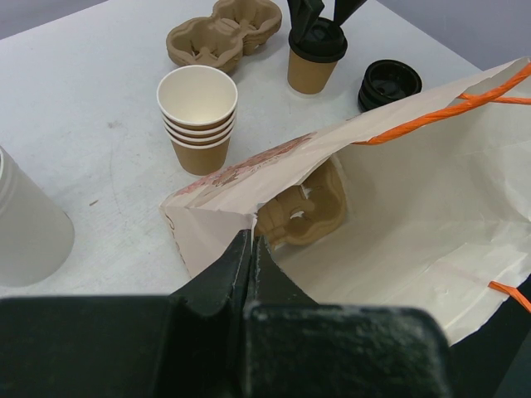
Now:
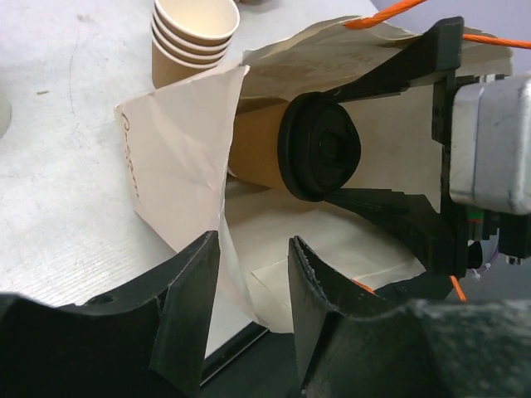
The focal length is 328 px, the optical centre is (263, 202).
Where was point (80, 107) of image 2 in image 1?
[125, 206]
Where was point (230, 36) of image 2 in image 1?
[234, 109]
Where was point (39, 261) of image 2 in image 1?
hidden
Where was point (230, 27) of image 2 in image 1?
[232, 102]
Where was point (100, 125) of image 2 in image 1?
[145, 217]
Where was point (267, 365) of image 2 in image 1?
out of view
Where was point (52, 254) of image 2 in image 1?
hidden
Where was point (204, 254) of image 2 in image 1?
on the gripper
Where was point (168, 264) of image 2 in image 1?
on the gripper
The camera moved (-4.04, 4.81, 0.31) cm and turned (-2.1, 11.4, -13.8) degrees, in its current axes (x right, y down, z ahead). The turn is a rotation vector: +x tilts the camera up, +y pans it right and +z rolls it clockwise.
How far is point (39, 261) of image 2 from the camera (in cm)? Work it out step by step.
Same point in image 1: hidden, so can't triangulate
Depth ≈ 30.7 cm
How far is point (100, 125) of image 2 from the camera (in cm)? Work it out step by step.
Same point in image 1: (145, 217)
Lens distortion: small
Corrected for the turn = (145, 217) rotated by (2.1, -11.4, 13.8) degrees = (66, 166)
Parallax in y = 166 − 125 = 41 px
Pixels from centre = 166 − 202 = -36 px
Depth = (focal length × move down − pixels from centre × move ahead) ÷ parallax = (328 × 4.81 − (-36) × 0.31) ÷ 41 = (1577.68 − (-11.16)) ÷ 41 = 1588.84 ÷ 41 = 38.8 cm
